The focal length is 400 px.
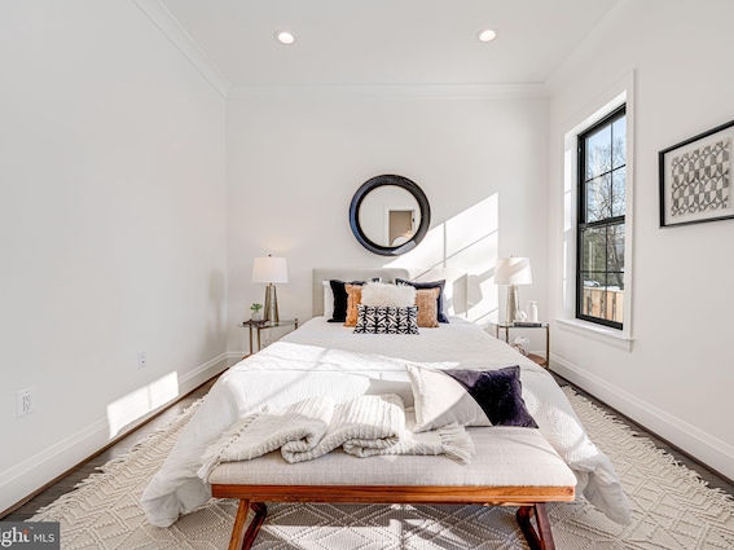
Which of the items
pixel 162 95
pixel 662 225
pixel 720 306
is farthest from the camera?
pixel 162 95

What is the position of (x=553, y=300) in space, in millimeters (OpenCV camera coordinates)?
(1925, 267, 3986)

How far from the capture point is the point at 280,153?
425 centimetres

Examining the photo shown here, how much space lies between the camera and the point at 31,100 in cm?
200

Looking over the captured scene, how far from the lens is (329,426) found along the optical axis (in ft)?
4.97

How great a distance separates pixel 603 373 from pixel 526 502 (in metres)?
2.15

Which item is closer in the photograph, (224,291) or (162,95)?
(162,95)

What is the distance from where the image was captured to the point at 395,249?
411cm

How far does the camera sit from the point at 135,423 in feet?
9.06

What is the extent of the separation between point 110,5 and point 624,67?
11.5ft

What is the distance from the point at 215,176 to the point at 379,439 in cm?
343

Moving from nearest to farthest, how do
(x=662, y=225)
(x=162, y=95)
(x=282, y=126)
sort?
(x=662, y=225)
(x=162, y=95)
(x=282, y=126)

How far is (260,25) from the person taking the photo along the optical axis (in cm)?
313

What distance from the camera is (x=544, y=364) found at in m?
3.48

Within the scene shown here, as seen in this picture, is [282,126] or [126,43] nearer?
[126,43]

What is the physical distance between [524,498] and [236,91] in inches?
173

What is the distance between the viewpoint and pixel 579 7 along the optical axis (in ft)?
9.23

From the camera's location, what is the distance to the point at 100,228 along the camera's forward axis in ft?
8.05

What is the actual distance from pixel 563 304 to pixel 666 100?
1979mm

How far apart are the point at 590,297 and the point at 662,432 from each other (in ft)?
4.68

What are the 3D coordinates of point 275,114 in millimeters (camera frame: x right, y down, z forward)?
(-965, -1699, 4232)

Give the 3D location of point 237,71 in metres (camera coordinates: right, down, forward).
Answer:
(-1.25, -1.98, 3.92)
